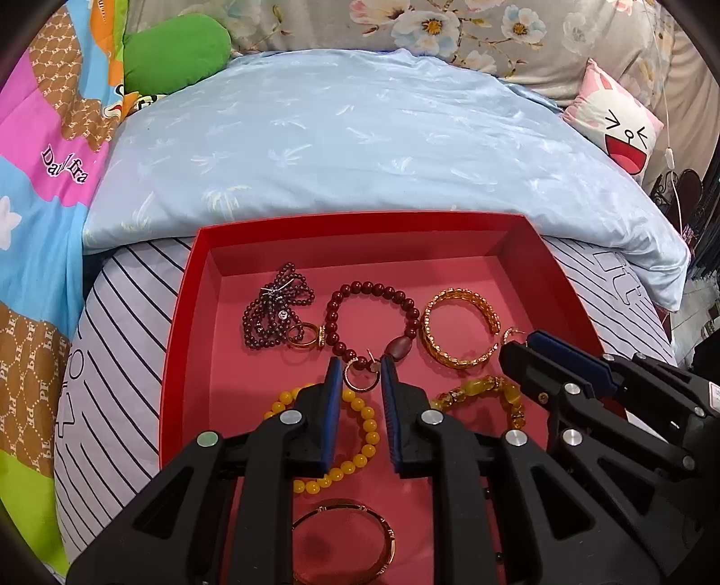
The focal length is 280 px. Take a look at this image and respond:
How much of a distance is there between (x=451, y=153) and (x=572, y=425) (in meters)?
0.279

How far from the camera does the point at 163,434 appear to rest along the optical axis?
0.084 m

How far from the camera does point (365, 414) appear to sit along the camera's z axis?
14.0 cm

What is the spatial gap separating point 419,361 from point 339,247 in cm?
9.2

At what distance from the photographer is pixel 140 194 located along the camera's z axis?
0.186 m

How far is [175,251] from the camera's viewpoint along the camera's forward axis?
0.200 metres

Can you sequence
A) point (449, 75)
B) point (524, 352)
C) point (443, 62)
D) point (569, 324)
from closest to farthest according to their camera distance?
point (524, 352)
point (569, 324)
point (449, 75)
point (443, 62)

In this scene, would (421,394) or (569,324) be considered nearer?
(421,394)

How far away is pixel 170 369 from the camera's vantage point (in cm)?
10.3

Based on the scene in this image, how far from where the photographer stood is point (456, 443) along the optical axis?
6.4cm

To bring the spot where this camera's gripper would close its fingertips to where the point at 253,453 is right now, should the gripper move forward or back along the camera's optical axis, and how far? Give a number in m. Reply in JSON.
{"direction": "back", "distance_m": 0.073}

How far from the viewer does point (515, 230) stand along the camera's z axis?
0.197 m

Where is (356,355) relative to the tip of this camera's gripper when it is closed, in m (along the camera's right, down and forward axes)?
(-0.002, 0.002, 0.031)

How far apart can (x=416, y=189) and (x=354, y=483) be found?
212 mm

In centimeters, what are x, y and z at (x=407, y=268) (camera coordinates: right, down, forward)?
(3.5, -1.8, 20.6)

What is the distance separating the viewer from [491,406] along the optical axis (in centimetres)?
14.9

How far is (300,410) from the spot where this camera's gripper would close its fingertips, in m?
0.052

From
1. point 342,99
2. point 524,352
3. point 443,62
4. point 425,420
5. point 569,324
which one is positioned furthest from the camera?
point 443,62

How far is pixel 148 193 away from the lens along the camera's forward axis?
18.5 centimetres

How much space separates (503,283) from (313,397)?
0.183 m

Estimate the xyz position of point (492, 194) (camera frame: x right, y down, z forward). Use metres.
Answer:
(0.122, -0.091, 0.225)

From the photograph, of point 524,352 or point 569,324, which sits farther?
point 569,324

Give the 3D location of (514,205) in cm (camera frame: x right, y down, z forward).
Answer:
(14.3, -8.1, 21.9)

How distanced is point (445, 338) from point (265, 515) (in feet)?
0.510

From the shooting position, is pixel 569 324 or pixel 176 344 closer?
pixel 176 344

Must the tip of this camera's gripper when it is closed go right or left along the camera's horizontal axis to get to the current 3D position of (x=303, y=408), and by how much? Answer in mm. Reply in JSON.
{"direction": "left", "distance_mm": 18}

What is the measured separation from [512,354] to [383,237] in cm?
11.3
